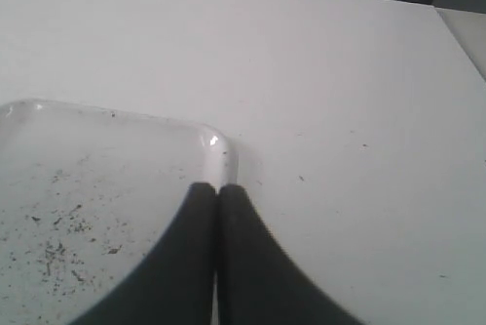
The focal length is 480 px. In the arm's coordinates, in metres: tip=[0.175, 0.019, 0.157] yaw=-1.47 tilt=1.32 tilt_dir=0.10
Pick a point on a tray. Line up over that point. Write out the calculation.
Tray: at (60, 193)
Spot straight below the gripper: below the picture
Offset right in the picture: about -0.097 m
Offset up in the picture: about 0.152 m
Picture right, in the arm's axes = (cos(yaw), sin(yaw)) = (cos(-1.47), sin(-1.47)) = (0.101, -0.995)
Picture up, in the arm's axes = (-sin(yaw), cos(yaw)) = (0.995, 0.101)
Move = offset right * picture right + offset up * picture up = -0.097 * (0.101, -0.995) + 0.152 * (0.995, 0.101) = (0.141, 0.112) m
Target = tip + move = (0.175, 0.019) + (0.141, 0.112) = (0.316, 0.131) m
Length of the move = sqrt(0.141^2 + 0.112^2) = 0.180 m
Lined up already (within 0.02 m)? 0.180 >= 0.02, so no
